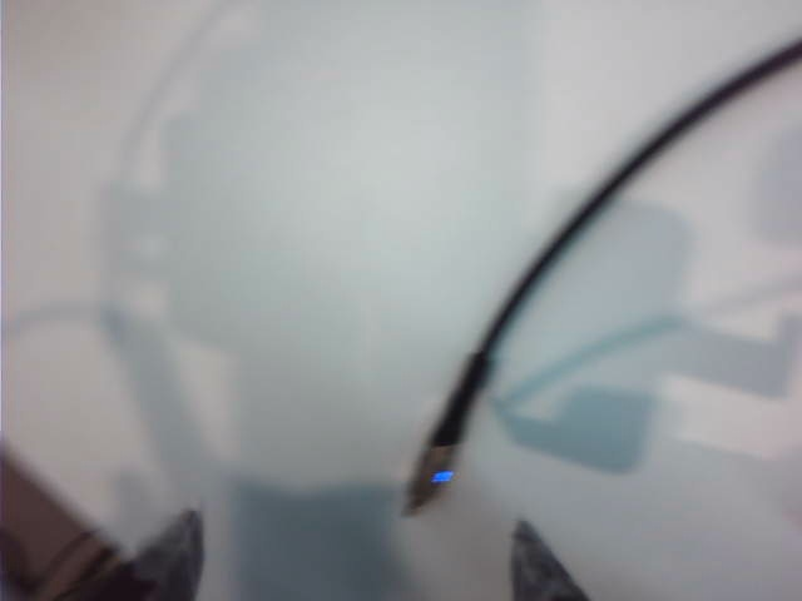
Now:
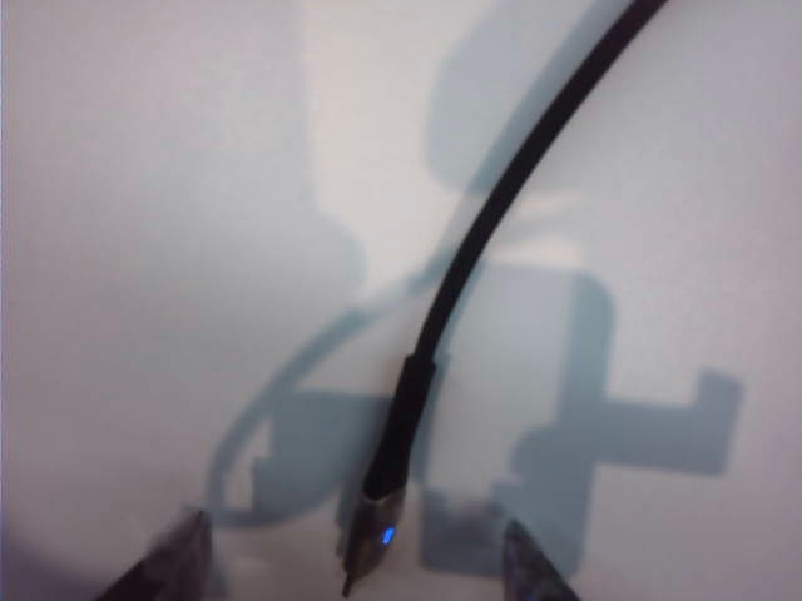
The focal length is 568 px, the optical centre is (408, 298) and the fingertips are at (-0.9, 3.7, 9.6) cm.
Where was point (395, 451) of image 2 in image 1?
[453, 420]
